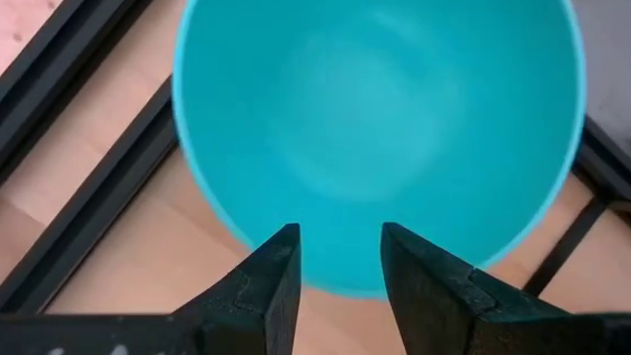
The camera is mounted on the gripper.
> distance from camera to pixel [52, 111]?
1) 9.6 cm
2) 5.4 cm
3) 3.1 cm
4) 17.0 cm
4)
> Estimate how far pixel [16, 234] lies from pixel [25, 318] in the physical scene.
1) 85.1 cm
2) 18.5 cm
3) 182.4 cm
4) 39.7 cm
2)
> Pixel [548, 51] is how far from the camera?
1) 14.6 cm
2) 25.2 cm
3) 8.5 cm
1)
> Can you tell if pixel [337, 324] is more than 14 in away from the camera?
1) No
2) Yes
1)
